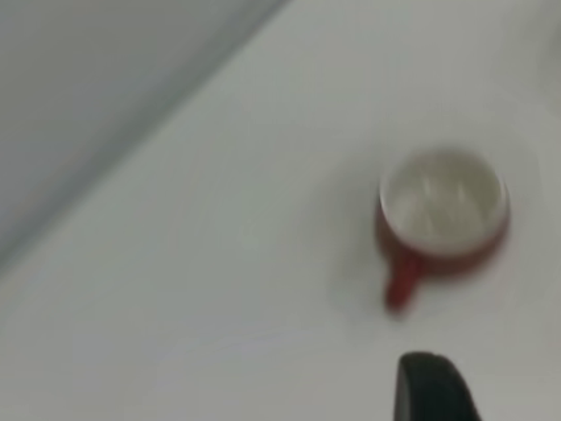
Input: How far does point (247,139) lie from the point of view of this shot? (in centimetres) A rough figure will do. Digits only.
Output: 68
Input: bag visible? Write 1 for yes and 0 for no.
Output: 0
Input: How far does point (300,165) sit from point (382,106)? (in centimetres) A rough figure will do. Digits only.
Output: 8
